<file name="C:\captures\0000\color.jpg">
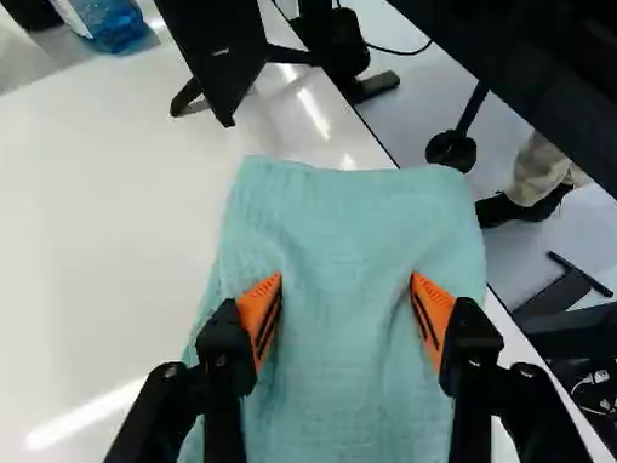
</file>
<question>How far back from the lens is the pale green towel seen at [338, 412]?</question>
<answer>15.3 centimeters</answer>
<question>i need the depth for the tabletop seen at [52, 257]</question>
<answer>23.9 centimeters</answer>
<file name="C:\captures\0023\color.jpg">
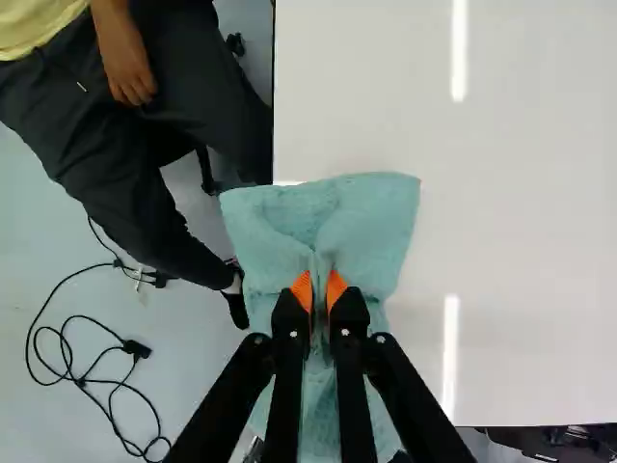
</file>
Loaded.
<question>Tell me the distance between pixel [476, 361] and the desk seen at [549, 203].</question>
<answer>15.5 centimeters</answer>
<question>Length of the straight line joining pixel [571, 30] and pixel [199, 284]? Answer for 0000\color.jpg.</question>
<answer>31.8 centimeters</answer>
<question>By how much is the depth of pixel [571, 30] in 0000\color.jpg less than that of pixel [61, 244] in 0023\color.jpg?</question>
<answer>90.6 centimeters</answer>
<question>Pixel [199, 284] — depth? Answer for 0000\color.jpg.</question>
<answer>21.5 centimeters</answer>
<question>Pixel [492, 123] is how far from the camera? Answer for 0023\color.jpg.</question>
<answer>20.4 centimeters</answer>
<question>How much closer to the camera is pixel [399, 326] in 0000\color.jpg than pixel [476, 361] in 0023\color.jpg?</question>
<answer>3.6 centimeters</answer>
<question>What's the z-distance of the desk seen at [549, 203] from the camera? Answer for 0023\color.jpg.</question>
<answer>20.0 centimeters</answer>
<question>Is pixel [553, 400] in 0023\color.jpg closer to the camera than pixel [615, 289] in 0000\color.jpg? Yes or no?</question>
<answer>Yes</answer>
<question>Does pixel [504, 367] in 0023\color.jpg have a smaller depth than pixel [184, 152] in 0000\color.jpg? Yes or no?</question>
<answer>Yes</answer>
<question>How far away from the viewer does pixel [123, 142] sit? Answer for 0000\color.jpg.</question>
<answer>28.0 centimeters</answer>
